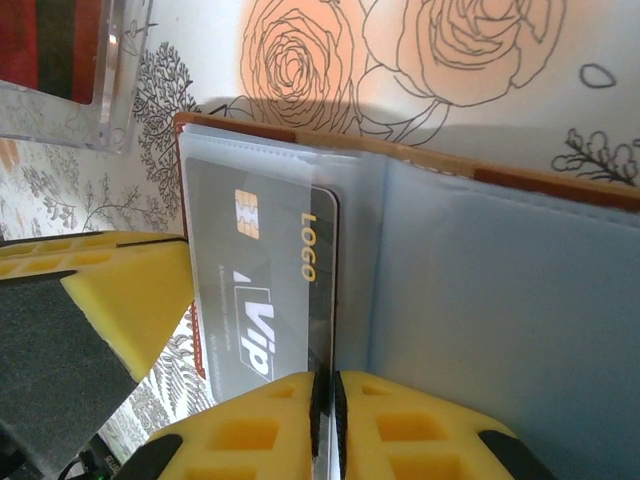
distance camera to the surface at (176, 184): 5.5 inches
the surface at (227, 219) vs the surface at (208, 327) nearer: the surface at (227, 219)
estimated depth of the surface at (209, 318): 4.7 inches
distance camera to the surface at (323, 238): 3.0 inches
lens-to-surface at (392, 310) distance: 2.9 inches
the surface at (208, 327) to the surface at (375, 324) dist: 2.5 inches
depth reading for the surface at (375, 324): 3.0 inches
